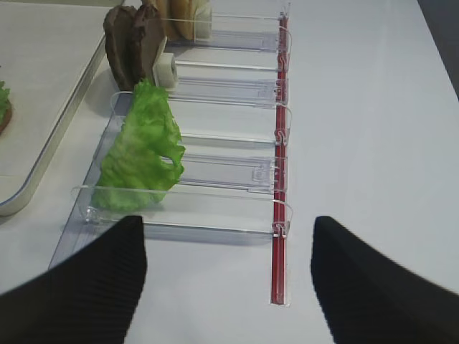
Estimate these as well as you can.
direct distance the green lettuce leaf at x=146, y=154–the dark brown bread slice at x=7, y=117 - 7.6 inches
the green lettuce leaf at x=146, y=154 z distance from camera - 11.2 inches
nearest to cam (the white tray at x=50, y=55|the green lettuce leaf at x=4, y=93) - The green lettuce leaf
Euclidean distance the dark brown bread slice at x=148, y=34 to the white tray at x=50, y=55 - 7.0 inches
